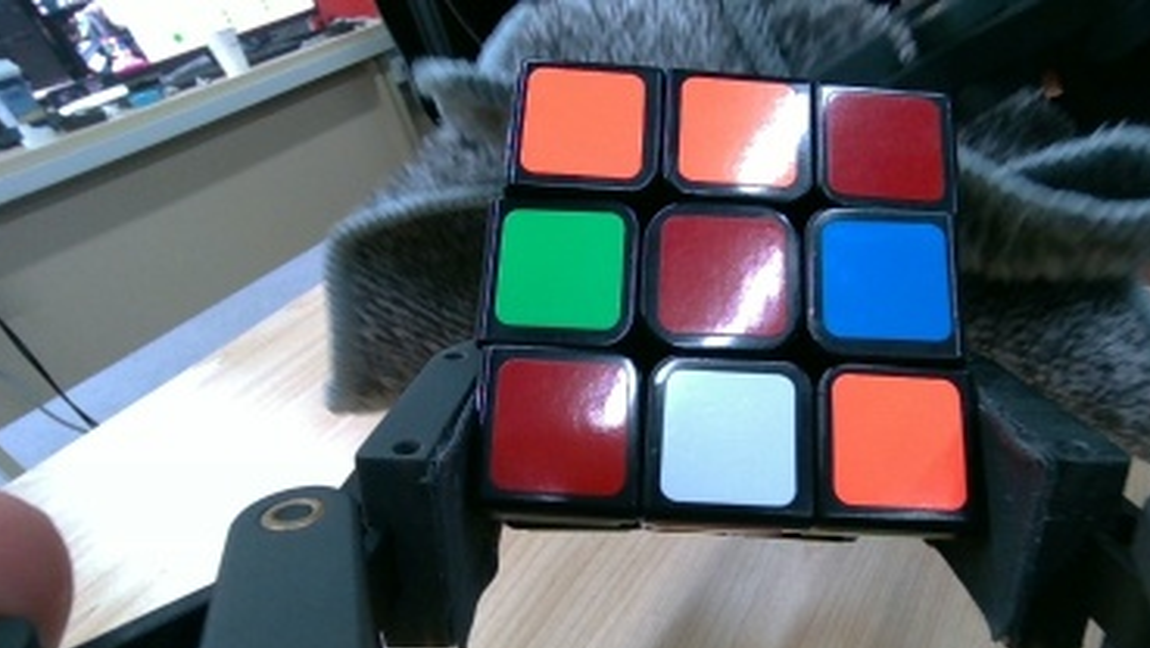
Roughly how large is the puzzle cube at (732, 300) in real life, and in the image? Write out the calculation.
Physical span ≈ 6.3 cm
Edges: (485, 292), (956, 309)
Apparent span = √((956 - 485)² + (309 - 292)²) = 471 px
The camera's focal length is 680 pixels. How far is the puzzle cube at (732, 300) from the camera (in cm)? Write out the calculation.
Depth = focal length × physical span / apparent span = 680 × 6.3 / 471 = 9.1 cm
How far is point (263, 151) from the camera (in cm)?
155.9
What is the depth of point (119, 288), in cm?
135.4
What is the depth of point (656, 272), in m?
0.091
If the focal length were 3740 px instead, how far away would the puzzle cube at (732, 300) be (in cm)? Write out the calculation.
Depth = focal length × physical span / apparent span = 3740 × 6.3 / 471 = 50.0 cm
